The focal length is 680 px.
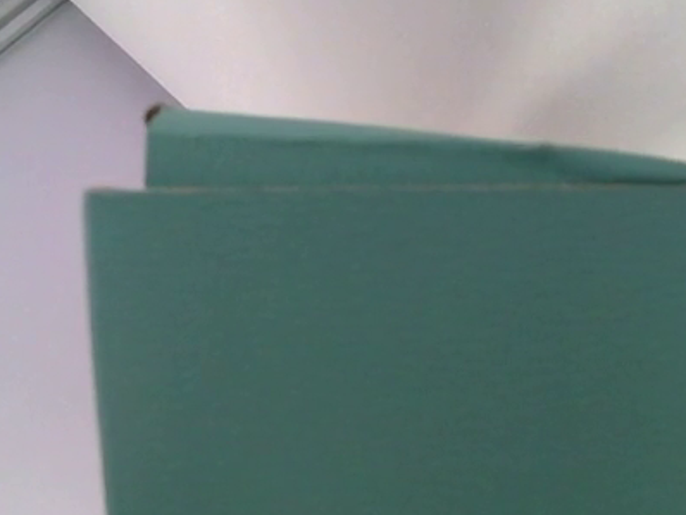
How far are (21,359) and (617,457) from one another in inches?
31.12

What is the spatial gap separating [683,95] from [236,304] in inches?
7.41

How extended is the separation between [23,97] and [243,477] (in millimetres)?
822

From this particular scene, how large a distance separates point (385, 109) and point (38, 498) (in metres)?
0.604

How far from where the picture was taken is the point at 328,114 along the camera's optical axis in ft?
1.430

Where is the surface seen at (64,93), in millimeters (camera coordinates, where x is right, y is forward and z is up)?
(-301, 787, 177)

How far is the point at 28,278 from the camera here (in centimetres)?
76.0

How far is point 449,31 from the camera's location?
0.872 ft

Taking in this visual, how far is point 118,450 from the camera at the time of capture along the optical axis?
5.4 centimetres

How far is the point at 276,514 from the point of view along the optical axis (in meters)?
0.052

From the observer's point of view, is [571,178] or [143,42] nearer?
[571,178]

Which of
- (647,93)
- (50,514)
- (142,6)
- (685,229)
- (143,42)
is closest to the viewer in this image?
(685,229)

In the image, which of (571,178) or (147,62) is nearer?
(571,178)

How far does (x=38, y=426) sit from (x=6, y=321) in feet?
0.382

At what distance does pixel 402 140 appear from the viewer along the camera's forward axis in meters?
0.056

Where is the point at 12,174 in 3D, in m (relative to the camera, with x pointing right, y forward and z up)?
(-0.349, 0.770, 0.087)

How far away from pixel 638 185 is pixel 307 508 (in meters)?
0.038

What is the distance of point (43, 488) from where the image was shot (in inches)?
28.98

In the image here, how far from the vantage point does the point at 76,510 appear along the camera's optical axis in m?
0.736

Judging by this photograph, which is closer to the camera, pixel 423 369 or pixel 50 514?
pixel 423 369

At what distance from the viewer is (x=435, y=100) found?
0.317 metres

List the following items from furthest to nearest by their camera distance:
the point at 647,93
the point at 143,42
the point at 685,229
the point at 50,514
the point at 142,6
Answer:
1. the point at 50,514
2. the point at 143,42
3. the point at 142,6
4. the point at 647,93
5. the point at 685,229

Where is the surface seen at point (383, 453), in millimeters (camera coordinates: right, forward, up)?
(3, 52, -16)
